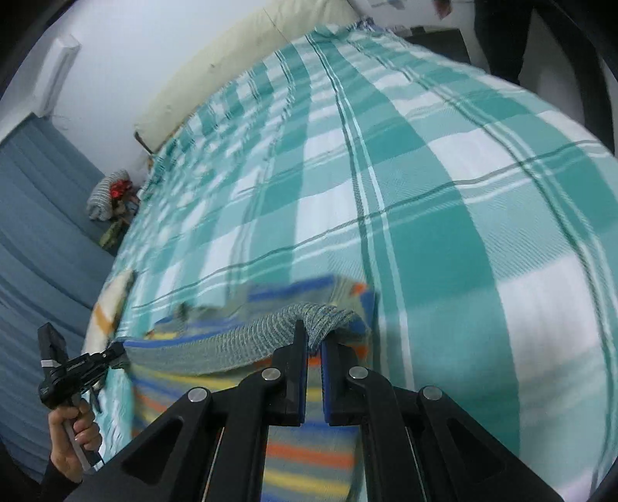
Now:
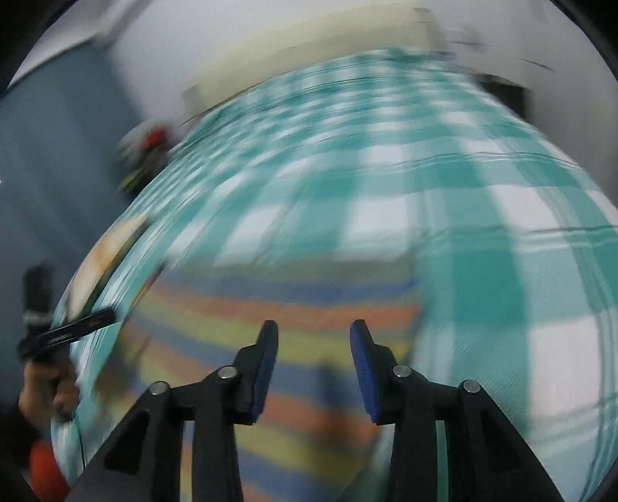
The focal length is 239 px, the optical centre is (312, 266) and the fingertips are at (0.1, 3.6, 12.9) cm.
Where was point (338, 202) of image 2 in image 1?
[290, 203]
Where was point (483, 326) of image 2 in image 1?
[443, 297]
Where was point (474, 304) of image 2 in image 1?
[430, 278]
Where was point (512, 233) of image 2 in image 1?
[463, 184]
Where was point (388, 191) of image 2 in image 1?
[332, 179]
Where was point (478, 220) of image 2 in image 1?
[424, 181]
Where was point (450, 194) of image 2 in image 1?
[392, 163]
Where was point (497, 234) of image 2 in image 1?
[447, 191]
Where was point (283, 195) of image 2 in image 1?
[242, 211]
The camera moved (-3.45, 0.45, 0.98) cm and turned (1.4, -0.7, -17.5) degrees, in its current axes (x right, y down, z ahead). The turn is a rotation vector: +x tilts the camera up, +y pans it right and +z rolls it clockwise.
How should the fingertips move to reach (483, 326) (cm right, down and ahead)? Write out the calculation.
Match in image 1: (443, 297)
Lens distortion: too large to triangulate
Estimated depth: about 12.8 cm
Right of the camera: about 11.6 cm
Down from the camera: about 4.0 cm
From the fingertips = (right, down, depth) - fingertips = (11.6, 4.0, 12.8) - (0.1, 3.6, 12.9) = (11.5, 0.4, -0.1) cm
Would the fingertips close on that exact spot? no
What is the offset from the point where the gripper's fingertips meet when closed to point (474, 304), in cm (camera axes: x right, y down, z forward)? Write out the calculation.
Match in image 1: (430, 278)
Lens distortion: too large to triangulate
Estimated depth: about 14.0 cm
Right of the camera: about 11.4 cm
Down from the camera: about 2.7 cm
From the fingertips = (right, down, depth) - fingertips = (11.4, 2.7, 14.0) - (0.1, 3.6, 12.9) = (11.3, -0.9, 1.1) cm
Would the fingertips close on that exact spot? no
